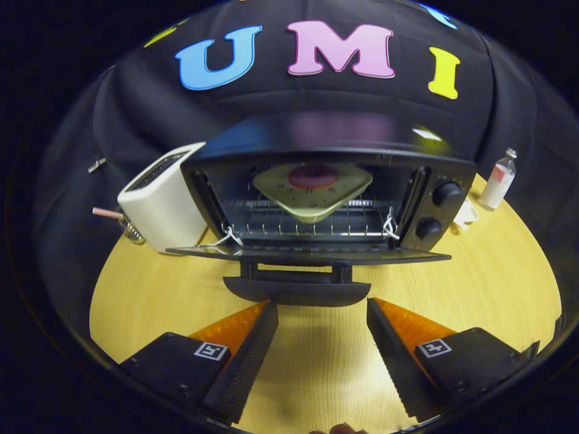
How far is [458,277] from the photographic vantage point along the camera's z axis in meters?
0.21

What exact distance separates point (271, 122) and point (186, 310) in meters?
0.35

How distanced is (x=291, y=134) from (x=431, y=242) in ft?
0.71

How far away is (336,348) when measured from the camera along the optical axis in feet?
0.61

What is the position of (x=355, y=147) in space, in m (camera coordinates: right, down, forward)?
(0.055, -0.069, 0.155)

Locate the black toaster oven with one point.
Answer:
(326, 193)

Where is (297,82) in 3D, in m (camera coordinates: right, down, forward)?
(0.003, -0.506, 0.504)

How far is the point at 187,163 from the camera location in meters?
0.18

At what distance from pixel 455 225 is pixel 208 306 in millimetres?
485

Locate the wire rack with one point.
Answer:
[302, 226]

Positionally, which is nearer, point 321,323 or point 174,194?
point 321,323

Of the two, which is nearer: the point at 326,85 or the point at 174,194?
the point at 174,194

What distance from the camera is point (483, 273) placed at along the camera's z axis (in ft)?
0.65

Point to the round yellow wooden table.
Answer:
(489, 283)

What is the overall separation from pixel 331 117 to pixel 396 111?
1.634 feet

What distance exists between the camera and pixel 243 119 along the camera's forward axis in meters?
0.60

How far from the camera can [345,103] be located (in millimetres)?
547

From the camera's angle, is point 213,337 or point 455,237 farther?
point 455,237

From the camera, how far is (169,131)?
0.60 meters

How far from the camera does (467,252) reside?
0.24 metres
